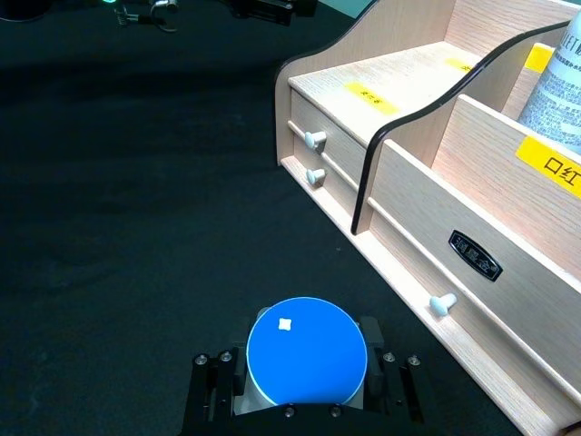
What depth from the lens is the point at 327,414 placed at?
0.103 metres

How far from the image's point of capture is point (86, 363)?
0.687 ft

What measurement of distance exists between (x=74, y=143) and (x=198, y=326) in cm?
25.3

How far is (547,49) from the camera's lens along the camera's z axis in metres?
0.221

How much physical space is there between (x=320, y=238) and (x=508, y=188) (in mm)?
128

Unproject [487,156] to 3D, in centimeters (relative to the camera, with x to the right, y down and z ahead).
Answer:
(12.0, -3.7, 21.5)

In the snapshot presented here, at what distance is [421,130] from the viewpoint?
0.731ft

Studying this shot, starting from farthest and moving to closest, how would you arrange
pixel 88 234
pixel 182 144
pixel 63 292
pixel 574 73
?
pixel 182 144, pixel 88 234, pixel 63 292, pixel 574 73

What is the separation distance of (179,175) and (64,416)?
200 mm

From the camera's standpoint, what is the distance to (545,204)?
194mm

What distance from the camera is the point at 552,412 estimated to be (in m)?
0.176

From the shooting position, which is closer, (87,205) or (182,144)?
(87,205)

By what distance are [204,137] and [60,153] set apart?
141 millimetres

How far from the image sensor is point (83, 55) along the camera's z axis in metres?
0.499

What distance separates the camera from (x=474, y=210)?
170 mm

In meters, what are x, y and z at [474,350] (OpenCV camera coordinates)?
(0.108, 0.077, 0.206)

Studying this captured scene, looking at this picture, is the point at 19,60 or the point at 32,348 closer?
the point at 32,348

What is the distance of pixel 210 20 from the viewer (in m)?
0.606

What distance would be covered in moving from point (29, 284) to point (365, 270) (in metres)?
0.235

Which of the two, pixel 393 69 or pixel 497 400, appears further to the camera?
pixel 393 69

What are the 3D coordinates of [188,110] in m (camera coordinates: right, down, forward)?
(-0.113, -0.122, 0.405)

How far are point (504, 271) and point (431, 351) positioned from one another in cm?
7.5

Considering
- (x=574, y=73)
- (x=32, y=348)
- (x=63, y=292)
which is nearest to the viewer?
(x=574, y=73)
